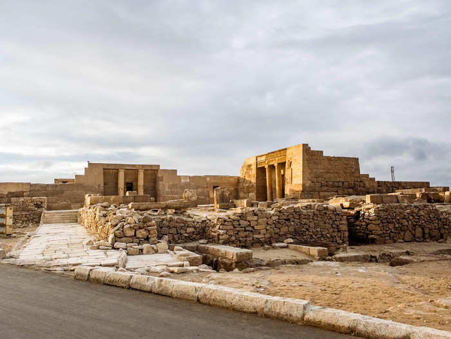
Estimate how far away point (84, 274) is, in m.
5.68
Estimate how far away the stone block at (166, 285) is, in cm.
489.5
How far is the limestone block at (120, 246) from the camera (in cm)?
781.2
